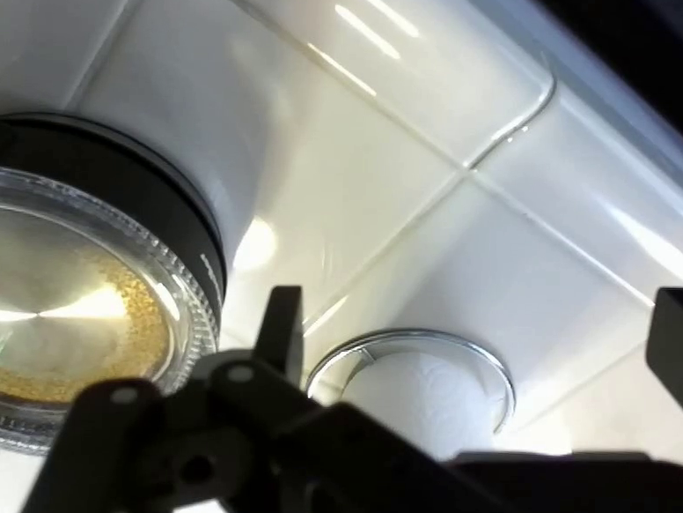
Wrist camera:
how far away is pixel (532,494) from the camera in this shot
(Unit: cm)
8.8 cm

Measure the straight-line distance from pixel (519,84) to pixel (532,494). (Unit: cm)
21.0 cm

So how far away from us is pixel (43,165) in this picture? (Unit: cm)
24.7 cm

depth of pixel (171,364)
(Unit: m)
0.296 m

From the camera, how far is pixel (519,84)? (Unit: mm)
264 mm

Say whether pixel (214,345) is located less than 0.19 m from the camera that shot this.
No

